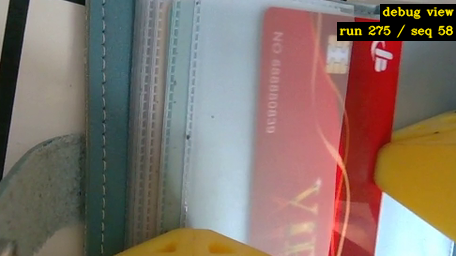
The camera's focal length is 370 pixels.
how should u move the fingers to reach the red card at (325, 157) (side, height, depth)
right 4.0 centimetres, up 1.1 centimetres and forward 2.4 centimetres
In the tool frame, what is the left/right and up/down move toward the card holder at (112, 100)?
left 1.8 centimetres and up 3.8 centimetres
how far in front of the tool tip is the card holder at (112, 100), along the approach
~0.6 centimetres
